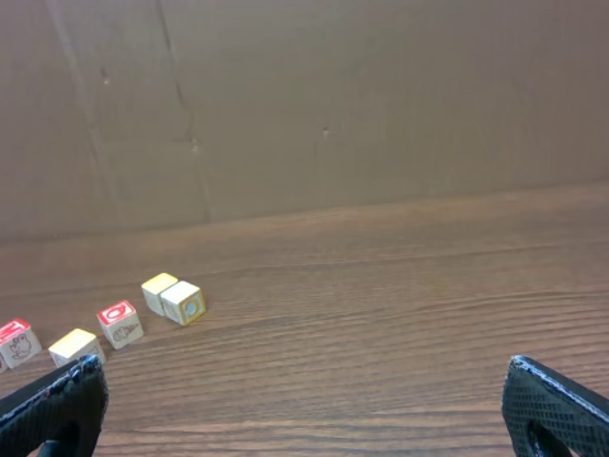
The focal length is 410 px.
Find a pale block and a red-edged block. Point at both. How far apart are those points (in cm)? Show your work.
Pale block: at (14, 337), depth ≈ 38.8 cm
Red-edged block: at (118, 317), depth ≈ 39.2 cm
Offset in the image plane ≈ 10.0 cm
Depth offset = 39.2 - 38.8 = 0.4 cm
Straight-line distance = sqrt(offset in the image plane^2 + depth offset^2) = sqrt(10.0^2 + 0.4^2) = 10.0 cm
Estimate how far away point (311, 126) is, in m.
0.586
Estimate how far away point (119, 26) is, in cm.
53.6
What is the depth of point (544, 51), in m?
0.538
